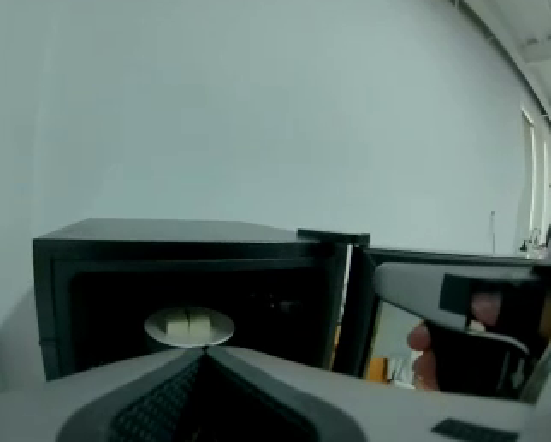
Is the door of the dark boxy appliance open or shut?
The door is open.

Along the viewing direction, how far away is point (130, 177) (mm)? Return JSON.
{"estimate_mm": 625}

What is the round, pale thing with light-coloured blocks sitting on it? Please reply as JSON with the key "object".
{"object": "plate"}

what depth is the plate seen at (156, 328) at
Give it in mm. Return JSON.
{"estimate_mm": 351}

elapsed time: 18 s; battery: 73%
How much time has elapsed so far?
18 seconds

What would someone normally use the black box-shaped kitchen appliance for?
It looks like a microwave, which is normally used for heating up food.

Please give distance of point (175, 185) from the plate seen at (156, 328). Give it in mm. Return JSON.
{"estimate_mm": 449}

